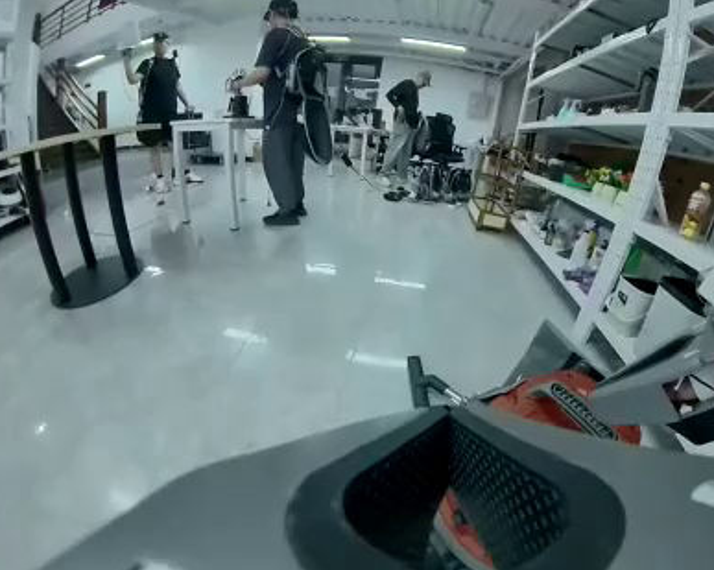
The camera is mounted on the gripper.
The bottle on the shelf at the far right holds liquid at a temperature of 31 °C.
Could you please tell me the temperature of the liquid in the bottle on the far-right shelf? 31 °C
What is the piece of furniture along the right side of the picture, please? A white shelving unit
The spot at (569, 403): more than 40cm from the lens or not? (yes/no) no
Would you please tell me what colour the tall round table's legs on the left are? The legs of that table are black.
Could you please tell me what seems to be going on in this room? Several people are standing and working around tables in a workshop-like room.
